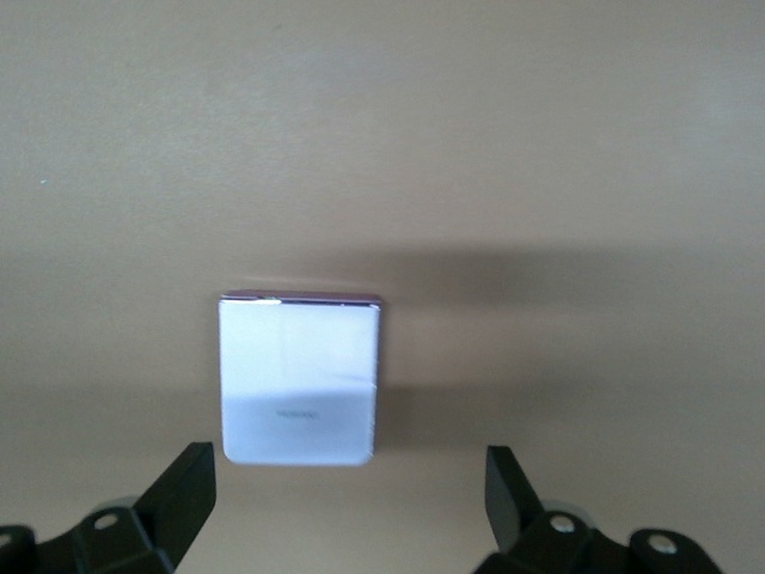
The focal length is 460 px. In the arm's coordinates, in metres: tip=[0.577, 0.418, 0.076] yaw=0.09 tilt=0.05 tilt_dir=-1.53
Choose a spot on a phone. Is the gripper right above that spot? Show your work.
Phone: pixel (300, 377)
Going straight down, the gripper lands at: (362, 386)
Gap right in the image ≈ -0.031 m
Gap up in the image ≈ 0.005 m
Image right, in the arm's axes = (cos(yaw), sin(yaw)) = (cos(0.09), sin(0.09)) = (0.996, 0.090)
Image up, in the arm's axes = (-sin(yaw), cos(yaw)) = (-0.090, 0.996)
Move = gap right · image right + gap up · image up = -0.031 · (0.996, 0.090) + 0.005 · (-0.090, 0.996) = (-0.031, 0.002) m
Target = tip + move = (0.577, 0.418) + (-0.031, 0.002) = (0.546, 0.420) m
Length of the move = √((-0.031)² + 0.002²) = 0.031 m
Lined up (within 0.02 m)? 0.031 ≥ 0.02, so no
